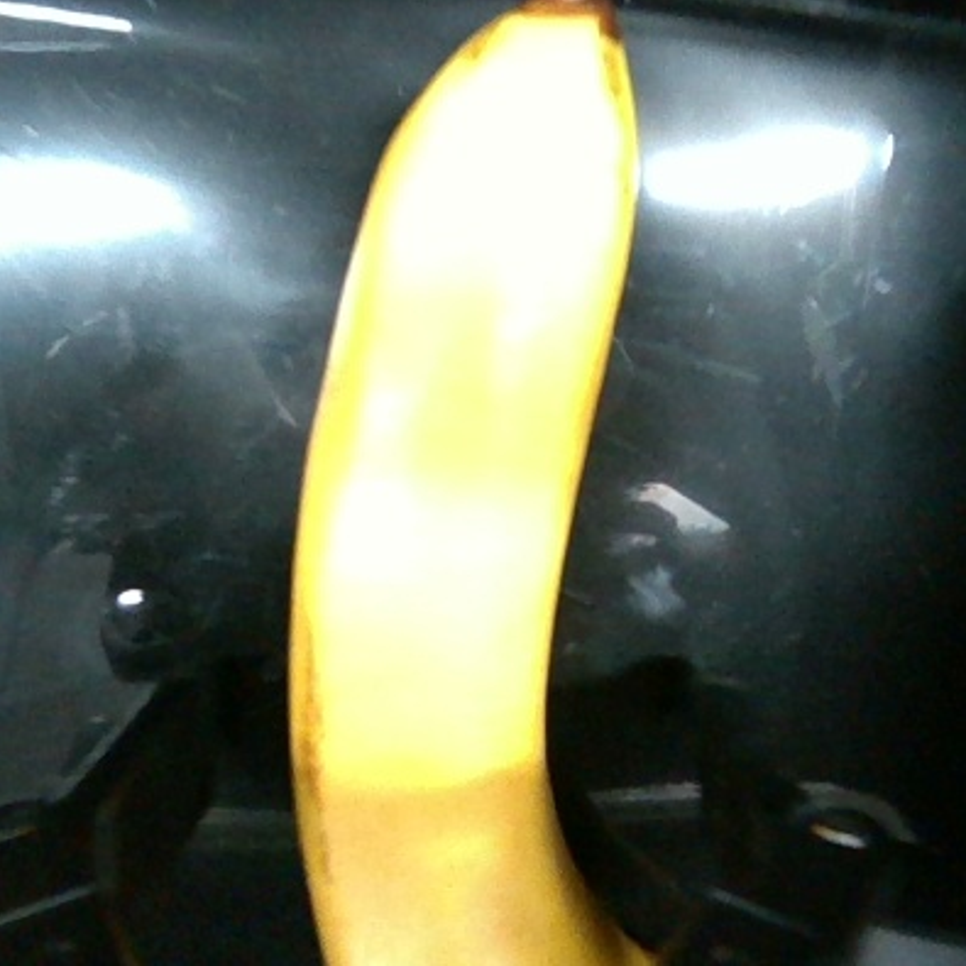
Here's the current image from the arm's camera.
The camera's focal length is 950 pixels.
1. In gripper coordinates, how is the banana offset from the fingertips? (Unit: cm) No need to be exact.
It's 1 cm right, 8 cm up and 5 cm back.
